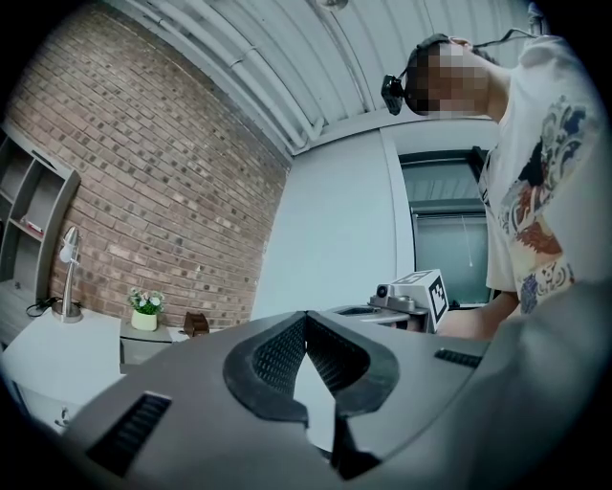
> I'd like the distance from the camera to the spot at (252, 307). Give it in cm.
115.1
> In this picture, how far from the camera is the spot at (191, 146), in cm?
72.3
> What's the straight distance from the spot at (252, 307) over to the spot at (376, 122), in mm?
2118
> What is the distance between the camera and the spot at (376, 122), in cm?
112.2
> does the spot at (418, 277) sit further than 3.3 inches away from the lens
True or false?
True
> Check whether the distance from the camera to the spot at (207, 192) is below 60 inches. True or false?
True
